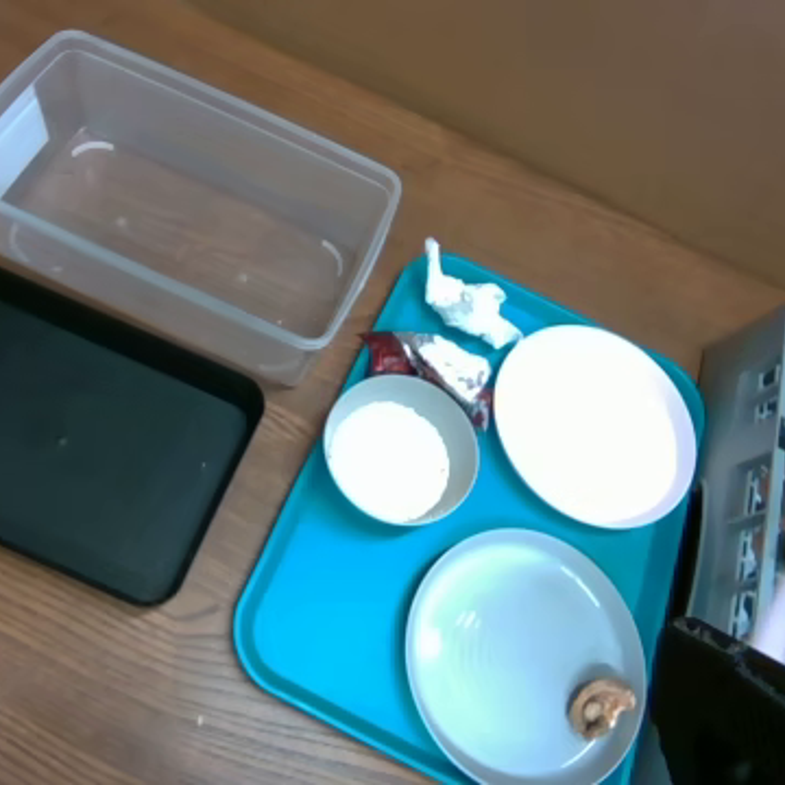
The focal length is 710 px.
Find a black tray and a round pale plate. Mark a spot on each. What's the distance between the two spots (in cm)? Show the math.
Black tray: at (27, 417), depth ≈ 53.9 cm
Round pale plate: at (522, 629), depth ≈ 53.5 cm
Gap across the image ≈ 40.9 cm
Depth gap = 53.9 - 53.5 = 0.4 cm
Straight-line distance = √(gap across the image² + depth gap²) = √(40.9² + 0.4²) = 40.9 cm
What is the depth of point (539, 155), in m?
0.734
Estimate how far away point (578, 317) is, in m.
0.660
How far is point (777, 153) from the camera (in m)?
0.626
